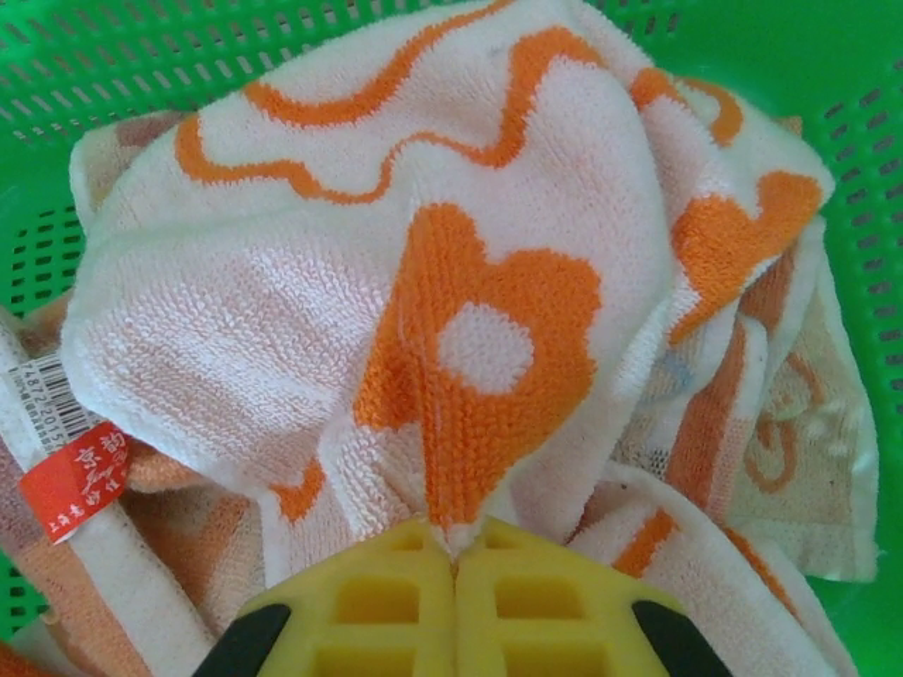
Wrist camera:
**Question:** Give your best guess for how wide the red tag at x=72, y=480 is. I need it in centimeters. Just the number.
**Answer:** 1.5

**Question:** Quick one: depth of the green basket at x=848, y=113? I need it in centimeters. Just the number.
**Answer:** 15.7

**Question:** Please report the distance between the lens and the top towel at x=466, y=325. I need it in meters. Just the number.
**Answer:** 0.085

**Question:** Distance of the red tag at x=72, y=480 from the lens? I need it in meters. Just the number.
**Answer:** 0.113

